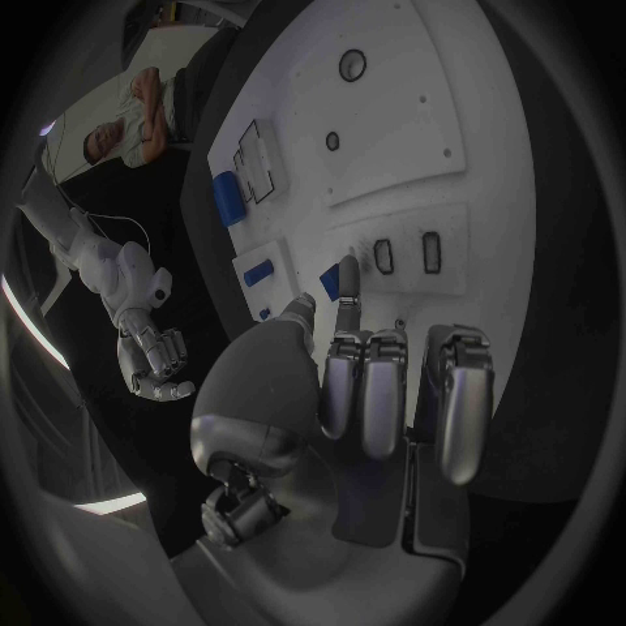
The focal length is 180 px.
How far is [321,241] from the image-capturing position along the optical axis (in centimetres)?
17.0

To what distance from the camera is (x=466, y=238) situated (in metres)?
0.083

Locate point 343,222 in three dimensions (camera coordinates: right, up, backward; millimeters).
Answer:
(24, 65, -145)

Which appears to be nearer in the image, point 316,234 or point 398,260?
point 398,260

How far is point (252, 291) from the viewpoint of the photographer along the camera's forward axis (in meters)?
0.282

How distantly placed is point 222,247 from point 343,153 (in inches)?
12.51

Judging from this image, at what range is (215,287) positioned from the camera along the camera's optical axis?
476 millimetres

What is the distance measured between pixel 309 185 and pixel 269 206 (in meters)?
0.068

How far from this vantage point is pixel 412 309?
0.138m

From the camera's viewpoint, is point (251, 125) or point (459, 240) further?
point (251, 125)

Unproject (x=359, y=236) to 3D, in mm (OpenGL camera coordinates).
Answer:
(35, 50, -134)

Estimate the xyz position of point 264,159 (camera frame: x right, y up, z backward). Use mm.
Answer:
(-52, 125, -147)

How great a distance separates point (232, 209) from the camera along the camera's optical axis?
209mm

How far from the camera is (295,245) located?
195 mm

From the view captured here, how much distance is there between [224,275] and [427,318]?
0.413 meters

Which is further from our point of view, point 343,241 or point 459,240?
point 343,241

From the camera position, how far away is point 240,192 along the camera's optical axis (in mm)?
213

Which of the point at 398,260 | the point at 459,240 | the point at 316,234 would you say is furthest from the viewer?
the point at 316,234

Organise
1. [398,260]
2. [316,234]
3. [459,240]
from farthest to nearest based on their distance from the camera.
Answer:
[316,234] > [398,260] > [459,240]

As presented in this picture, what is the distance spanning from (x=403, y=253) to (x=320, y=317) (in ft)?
0.409

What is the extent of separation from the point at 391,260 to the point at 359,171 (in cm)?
5.8

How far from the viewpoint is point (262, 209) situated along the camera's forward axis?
0.670 ft

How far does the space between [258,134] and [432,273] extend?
18.2 cm
